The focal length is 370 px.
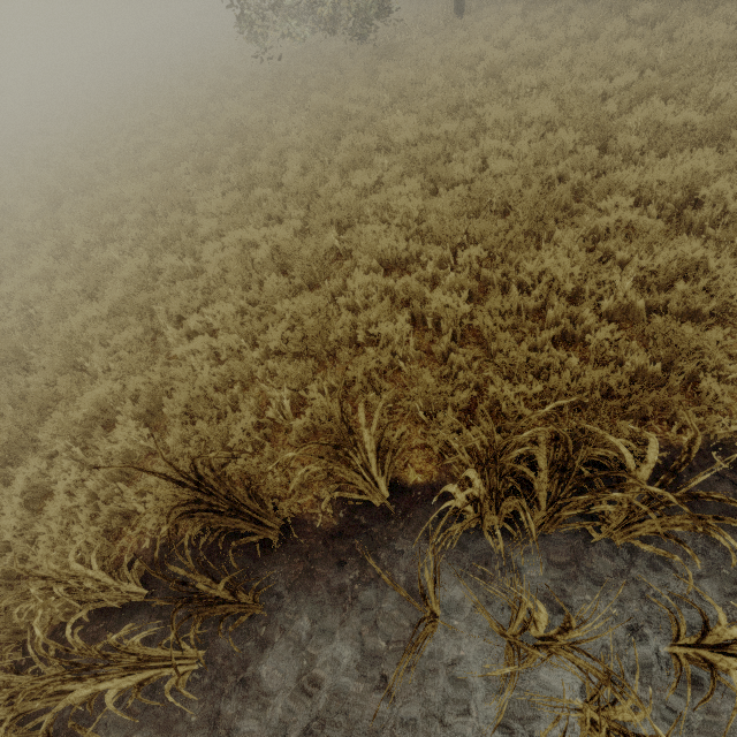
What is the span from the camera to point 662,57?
830cm

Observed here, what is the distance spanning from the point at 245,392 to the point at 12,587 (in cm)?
342

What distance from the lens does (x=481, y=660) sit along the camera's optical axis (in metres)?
2.98

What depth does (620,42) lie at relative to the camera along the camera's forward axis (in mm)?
8750

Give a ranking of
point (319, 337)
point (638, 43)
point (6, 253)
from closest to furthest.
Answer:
point (319, 337) < point (638, 43) < point (6, 253)

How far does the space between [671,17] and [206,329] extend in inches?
516

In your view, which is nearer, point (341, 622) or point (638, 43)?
point (341, 622)

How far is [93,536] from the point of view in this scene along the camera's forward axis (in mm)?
3961

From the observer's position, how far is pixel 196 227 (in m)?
8.87

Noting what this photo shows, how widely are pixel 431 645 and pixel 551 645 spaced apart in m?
1.19

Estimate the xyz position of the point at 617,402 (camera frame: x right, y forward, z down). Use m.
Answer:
(2.32, 3.44, 0.32)

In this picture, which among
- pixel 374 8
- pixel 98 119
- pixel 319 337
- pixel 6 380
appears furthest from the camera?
pixel 98 119

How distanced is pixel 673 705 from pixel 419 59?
16706 millimetres

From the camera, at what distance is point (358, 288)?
19.3ft

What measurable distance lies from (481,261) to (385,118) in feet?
21.1

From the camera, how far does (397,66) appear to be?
43.2ft

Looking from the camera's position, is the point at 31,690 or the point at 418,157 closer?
the point at 31,690

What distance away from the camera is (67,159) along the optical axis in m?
16.0

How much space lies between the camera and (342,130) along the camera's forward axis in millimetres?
10195

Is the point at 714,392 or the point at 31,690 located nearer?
the point at 31,690

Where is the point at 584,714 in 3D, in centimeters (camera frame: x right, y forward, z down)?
(106, 182, 171)

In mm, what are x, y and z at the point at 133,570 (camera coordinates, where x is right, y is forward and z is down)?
(-2373, 3713, 2036)
